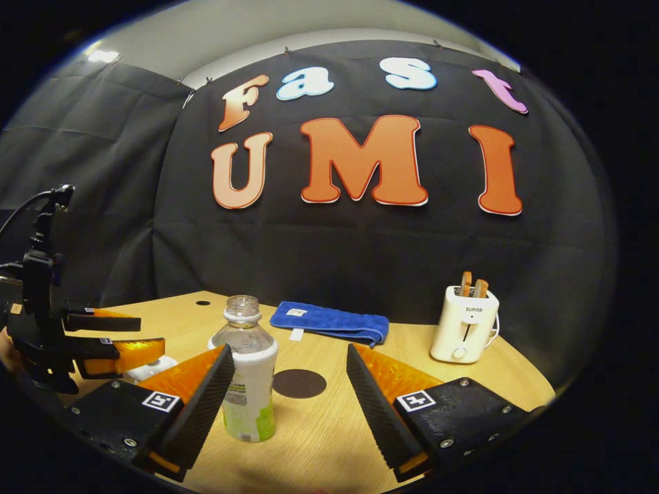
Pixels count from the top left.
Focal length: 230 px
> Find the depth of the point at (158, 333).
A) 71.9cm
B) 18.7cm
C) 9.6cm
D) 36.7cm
D
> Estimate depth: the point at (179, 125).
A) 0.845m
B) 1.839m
A
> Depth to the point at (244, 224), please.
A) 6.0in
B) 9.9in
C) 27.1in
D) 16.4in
C
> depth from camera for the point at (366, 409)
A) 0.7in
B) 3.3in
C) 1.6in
B
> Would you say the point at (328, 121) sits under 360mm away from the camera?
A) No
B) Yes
A
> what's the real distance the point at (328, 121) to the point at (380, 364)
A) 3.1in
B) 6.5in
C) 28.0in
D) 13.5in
C
